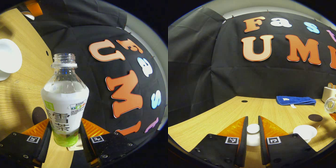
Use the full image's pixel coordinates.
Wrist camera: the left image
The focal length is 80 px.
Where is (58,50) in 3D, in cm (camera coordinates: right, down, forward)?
(-24.3, -40.0, 67.7)

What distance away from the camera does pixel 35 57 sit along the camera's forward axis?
331 mm

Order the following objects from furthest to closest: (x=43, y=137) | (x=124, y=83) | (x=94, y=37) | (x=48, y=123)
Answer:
(x=94, y=37) > (x=124, y=83) > (x=48, y=123) > (x=43, y=137)

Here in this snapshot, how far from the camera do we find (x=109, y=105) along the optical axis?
56.1 centimetres

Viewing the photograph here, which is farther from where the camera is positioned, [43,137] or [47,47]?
[47,47]

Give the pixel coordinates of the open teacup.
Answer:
(5, 56)

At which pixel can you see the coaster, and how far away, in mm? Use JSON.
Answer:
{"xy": [38, 114], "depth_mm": 211}

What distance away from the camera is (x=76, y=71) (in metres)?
0.63

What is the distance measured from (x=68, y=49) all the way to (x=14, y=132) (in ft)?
2.58

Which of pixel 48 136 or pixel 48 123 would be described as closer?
pixel 48 136

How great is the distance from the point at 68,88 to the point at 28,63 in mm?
306

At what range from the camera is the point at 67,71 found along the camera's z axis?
7.9 centimetres

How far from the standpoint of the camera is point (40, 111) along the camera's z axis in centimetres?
22.9

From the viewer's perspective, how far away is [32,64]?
28.9 cm

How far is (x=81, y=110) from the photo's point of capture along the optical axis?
8.3cm

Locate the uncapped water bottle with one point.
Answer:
[65, 102]

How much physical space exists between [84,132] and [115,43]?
3.224 ft

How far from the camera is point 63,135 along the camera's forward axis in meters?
0.09

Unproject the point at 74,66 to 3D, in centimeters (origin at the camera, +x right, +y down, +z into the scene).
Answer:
(-1.0, -2.2, 8.1)

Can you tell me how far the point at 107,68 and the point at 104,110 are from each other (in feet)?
1.27
